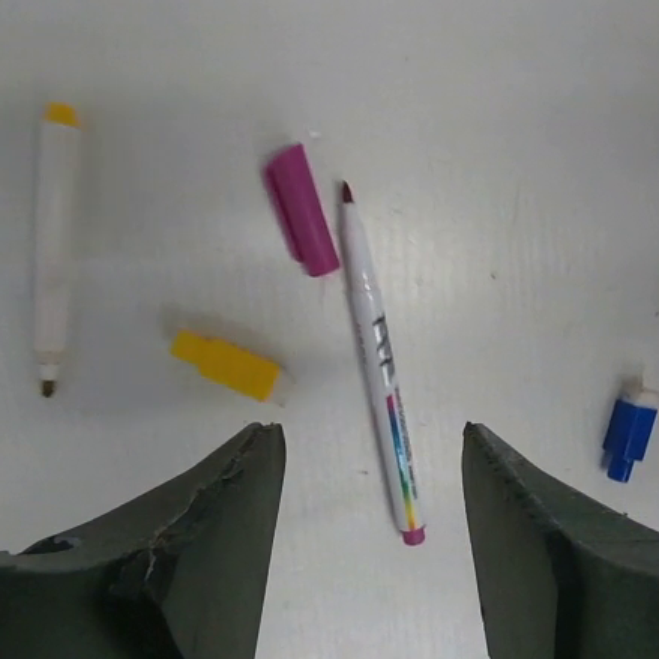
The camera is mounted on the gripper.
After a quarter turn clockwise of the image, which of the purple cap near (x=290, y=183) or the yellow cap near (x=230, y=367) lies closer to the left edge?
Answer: the yellow cap
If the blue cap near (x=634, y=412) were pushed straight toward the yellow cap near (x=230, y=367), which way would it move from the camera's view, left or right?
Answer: left
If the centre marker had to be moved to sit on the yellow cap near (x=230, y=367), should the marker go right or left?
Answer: left
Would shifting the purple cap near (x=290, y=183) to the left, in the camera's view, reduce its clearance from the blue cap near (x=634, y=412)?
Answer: no
